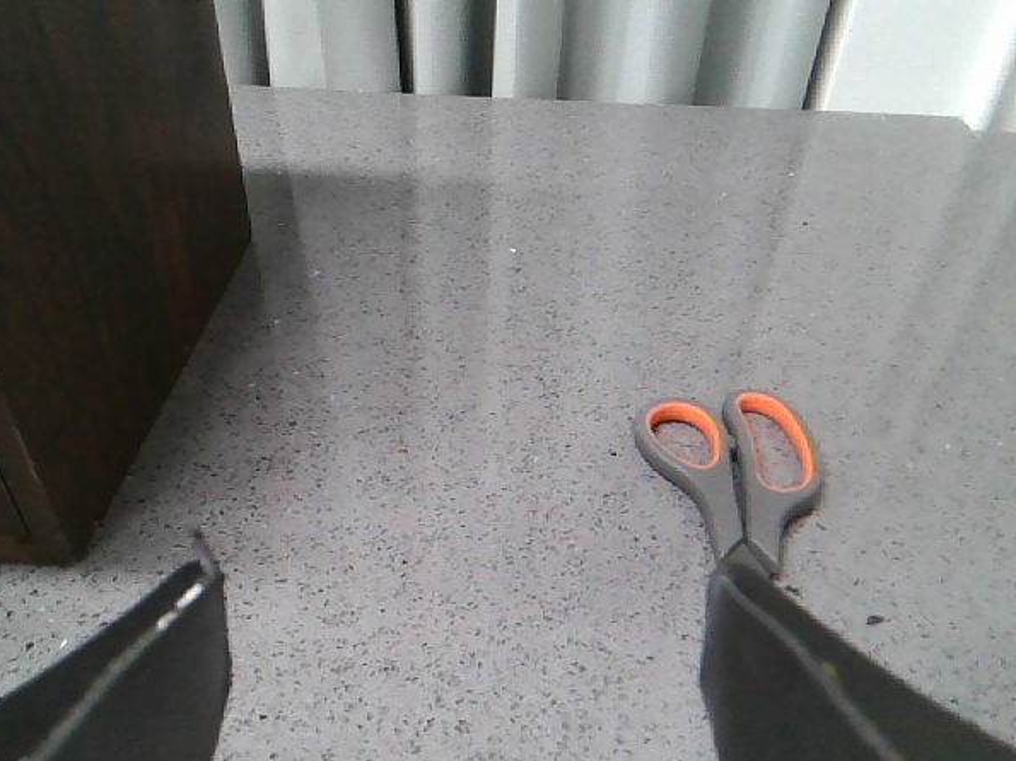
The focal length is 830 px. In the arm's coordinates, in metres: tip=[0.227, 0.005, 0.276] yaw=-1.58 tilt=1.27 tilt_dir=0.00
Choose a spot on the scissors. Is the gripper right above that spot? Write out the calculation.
Scissors: at (748, 512)
Going straight down, the gripper lands: below the picture
Error right in the picture ≈ 0.105 m
Error up in the picture ≈ 0.160 m
Picture right, in the arm's axes = (cos(yaw), sin(yaw)) = (cos(-1.58), sin(-1.58)) = (-0.009, -1.000)
Picture up, in the arm's axes = (-sin(yaw), cos(yaw)) = (1.000, -0.009)
Move = error right × picture right + error up × picture up = 0.105 × (-0.009, -1.000) + 0.160 × (1.000, -0.009) = (0.159, -0.106) m
New position = tip + move = (0.227, 0.005) + (0.159, -0.106) = (0.386, -0.101) m
Length of the move = √(0.159² + (-0.106)²) = 0.191 m
Lined up (within 0.02 m)? 0.191 ≥ 0.02, so no
